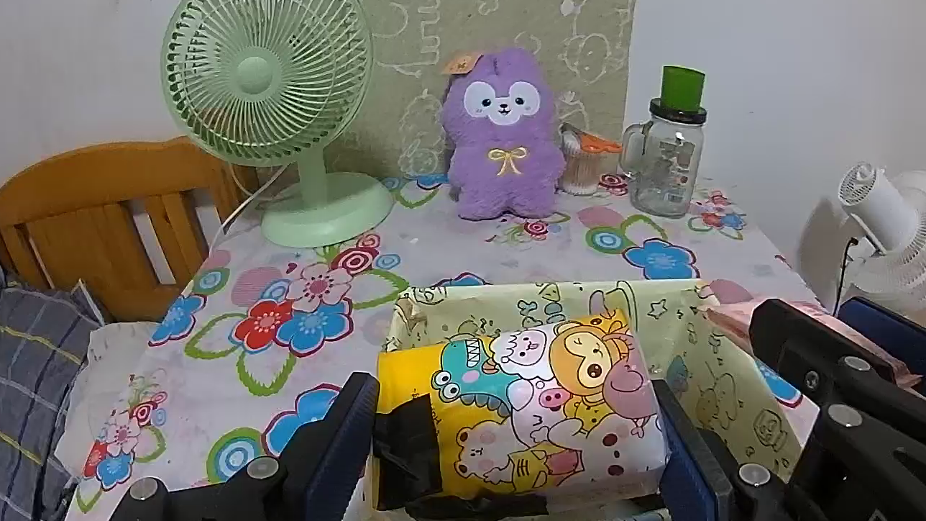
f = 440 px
Which is the wider of the two in real life, the purple plush at (x=507, y=163) or the yellow cartoon tissue pack at (x=543, y=417)?
(A) the yellow cartoon tissue pack
(B) the purple plush
-> (B)
in this photo, which way does the purple plush at (x=507, y=163) have to slide to end up at the green desk fan at (x=267, y=56): right or left?
(A) right
(B) left
-> (B)
camera-relative depth of the yellow cartoon tissue pack at (x=543, y=417) versus the green desk fan at (x=267, y=56): farther or closer?
(A) farther
(B) closer
-> (B)
With respect to the yellow cartoon tissue pack at (x=543, y=417), what is the relative position of the purple plush at (x=507, y=163) along the camera's left/right, up/down and forward/back axes?
(A) 0.7 cm left, 15.2 cm up, 39.2 cm forward
(B) 0.7 cm left, 15.2 cm down, 39.2 cm forward
-> (A)
